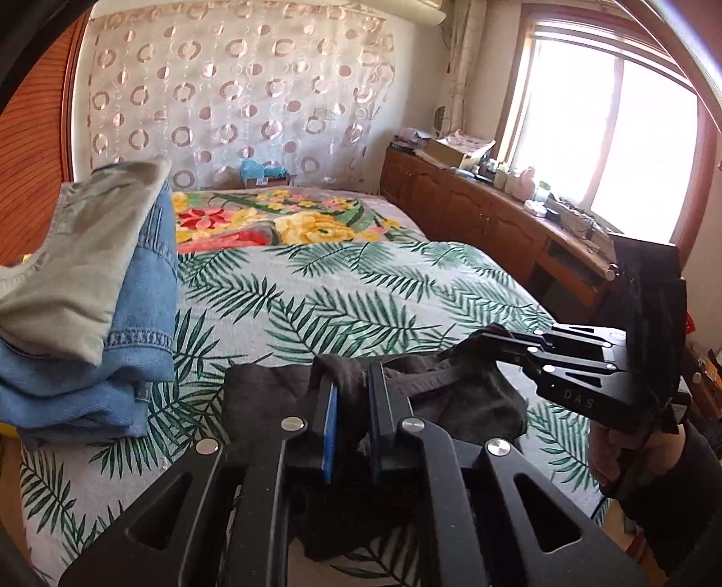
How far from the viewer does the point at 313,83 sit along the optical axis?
1488 mm

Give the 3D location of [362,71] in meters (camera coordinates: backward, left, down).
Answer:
(-1.522, -0.066, -1.707)

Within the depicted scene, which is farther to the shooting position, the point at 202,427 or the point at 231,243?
the point at 231,243

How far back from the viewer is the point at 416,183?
6.045 feet

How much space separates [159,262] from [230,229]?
33.50 inches

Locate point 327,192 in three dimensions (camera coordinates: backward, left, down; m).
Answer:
(-1.383, 0.138, -0.590)

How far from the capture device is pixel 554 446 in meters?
0.195

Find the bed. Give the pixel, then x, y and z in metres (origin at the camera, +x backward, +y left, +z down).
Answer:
(343, 280), at (-0.333, 0.012, -0.029)

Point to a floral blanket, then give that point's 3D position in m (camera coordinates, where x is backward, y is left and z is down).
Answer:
[280, 221], at (-1.024, 0.282, -0.319)

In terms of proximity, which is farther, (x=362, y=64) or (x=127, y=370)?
(x=362, y=64)

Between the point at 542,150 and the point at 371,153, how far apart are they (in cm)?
131.6

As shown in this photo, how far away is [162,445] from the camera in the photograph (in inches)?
5.69

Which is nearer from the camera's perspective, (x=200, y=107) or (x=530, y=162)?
(x=200, y=107)

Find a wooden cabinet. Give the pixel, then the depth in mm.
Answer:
(483, 217), 1421 mm

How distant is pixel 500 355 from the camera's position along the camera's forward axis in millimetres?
174

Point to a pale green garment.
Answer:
(77, 262)

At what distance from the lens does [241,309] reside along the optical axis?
0.263 meters

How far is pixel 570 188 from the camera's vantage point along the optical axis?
4.153ft

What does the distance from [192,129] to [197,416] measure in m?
1.988

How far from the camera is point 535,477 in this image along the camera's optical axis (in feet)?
0.162

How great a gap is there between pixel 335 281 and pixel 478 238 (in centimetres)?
141.7
